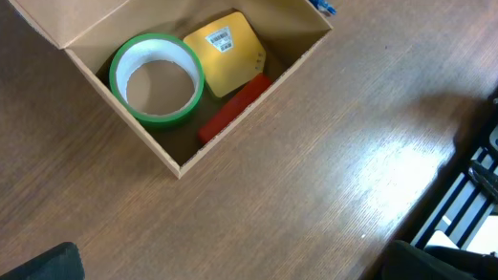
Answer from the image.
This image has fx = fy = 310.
the green tape roll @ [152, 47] forward distance from tips along the approach axis (cm) = 26
tool-frame planar gripper move to the green tape roll (cm; positive means right and up) = (-9, 2)
